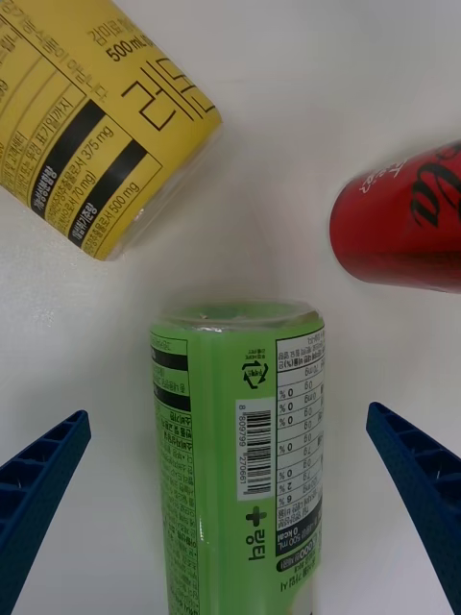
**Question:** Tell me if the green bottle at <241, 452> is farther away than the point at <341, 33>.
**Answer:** no

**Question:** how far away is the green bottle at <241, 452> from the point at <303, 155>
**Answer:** 13.0 centimetres

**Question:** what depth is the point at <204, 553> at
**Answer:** 12.3 centimetres

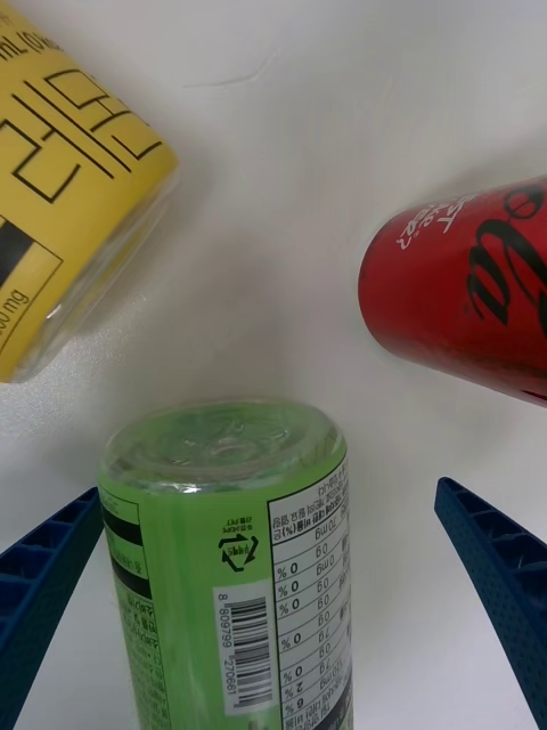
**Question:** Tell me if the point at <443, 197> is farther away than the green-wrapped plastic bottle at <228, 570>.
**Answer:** yes

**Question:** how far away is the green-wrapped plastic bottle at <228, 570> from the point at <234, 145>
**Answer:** 11.6 centimetres

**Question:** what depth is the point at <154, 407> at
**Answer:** 14.4 centimetres

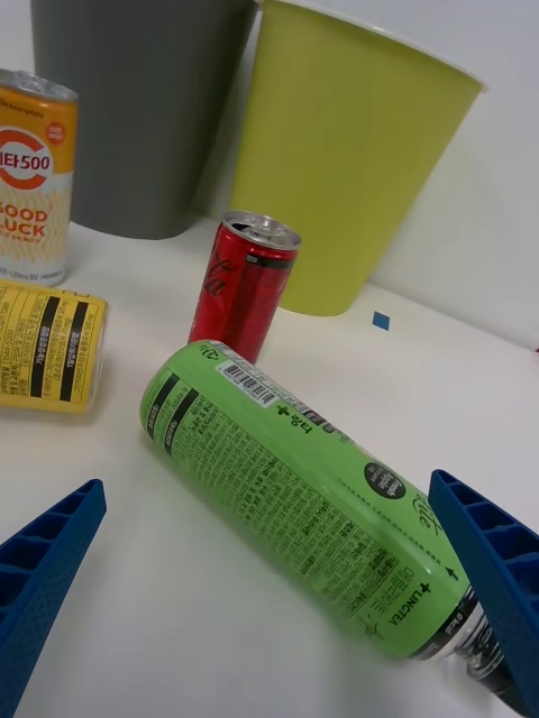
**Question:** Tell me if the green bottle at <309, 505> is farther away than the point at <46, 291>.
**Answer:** no

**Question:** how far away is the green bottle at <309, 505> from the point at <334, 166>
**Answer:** 27.8 centimetres

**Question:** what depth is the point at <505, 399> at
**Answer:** 43.0 centimetres

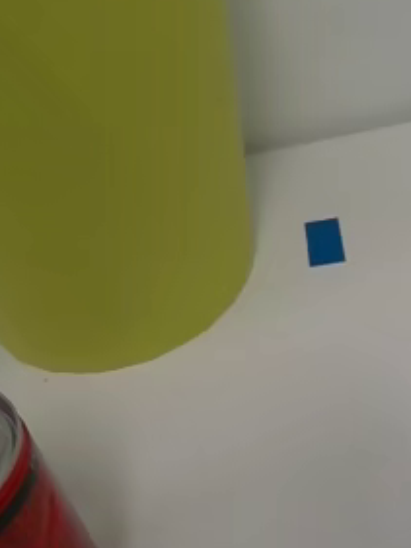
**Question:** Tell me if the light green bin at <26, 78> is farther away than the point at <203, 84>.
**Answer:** no

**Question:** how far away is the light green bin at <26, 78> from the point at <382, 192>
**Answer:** 23.8 centimetres

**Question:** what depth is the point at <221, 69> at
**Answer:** 32.7 centimetres

